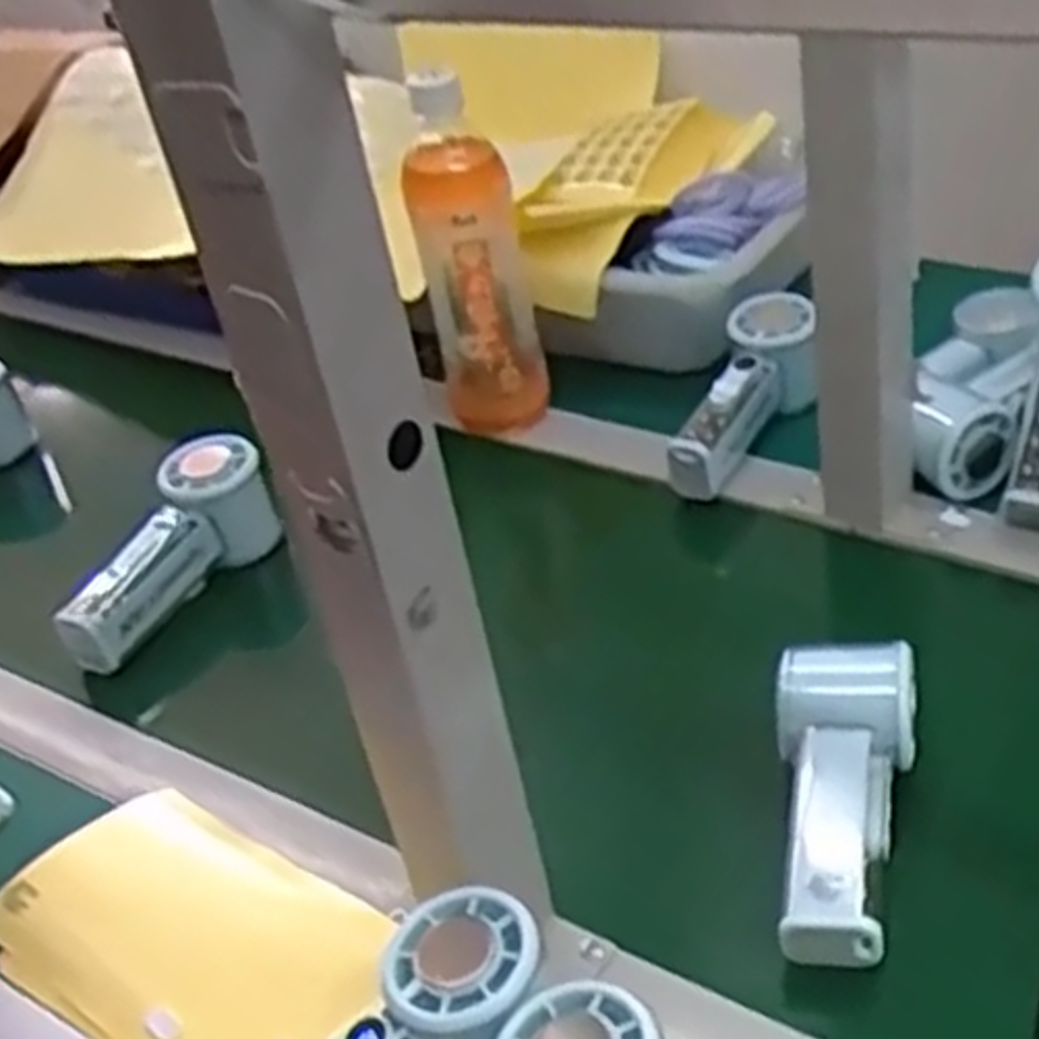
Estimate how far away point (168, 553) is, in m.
0.734
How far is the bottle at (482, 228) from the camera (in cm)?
83.0
